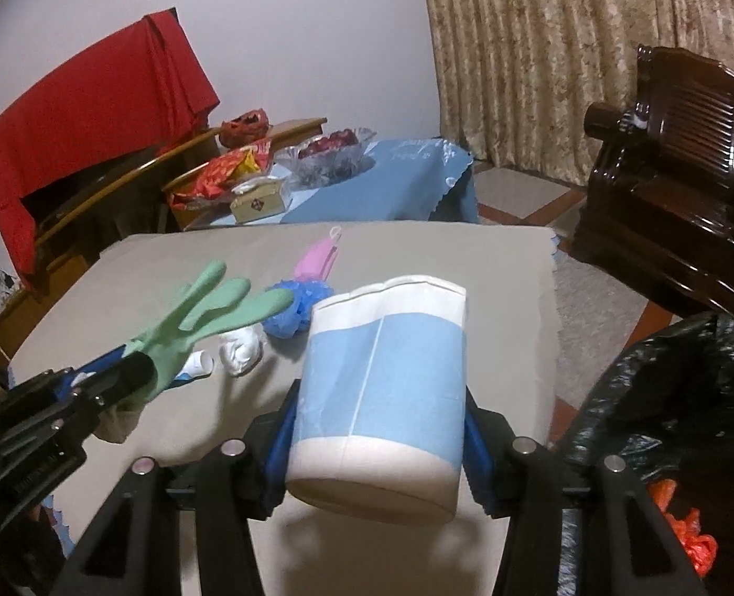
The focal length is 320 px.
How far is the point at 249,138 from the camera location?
4.178 ft

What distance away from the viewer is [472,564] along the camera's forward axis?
14.4cm

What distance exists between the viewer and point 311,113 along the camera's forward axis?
1723mm

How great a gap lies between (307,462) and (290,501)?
0.175 meters

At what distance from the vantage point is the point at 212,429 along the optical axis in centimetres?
26.8

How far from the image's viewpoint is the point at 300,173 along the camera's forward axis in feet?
2.372

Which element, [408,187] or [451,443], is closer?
[451,443]

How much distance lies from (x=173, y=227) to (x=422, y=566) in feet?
5.385

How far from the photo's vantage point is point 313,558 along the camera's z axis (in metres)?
0.167

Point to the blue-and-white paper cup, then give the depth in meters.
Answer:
(383, 390), 0.084 meters

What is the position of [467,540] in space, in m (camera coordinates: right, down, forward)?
(0.064, 0.158, 0.158)

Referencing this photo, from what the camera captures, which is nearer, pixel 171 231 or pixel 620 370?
pixel 620 370

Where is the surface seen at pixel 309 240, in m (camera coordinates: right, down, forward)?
(-0.094, -0.093, 0.512)

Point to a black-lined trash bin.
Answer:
[692,406]

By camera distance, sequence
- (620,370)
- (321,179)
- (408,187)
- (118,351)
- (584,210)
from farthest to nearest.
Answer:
(584,210) > (321,179) > (408,187) > (620,370) > (118,351)

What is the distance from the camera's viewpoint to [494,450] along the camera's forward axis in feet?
0.240

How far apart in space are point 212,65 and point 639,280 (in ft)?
7.333

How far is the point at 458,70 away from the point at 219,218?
214.4 centimetres

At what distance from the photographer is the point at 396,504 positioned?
0.072m
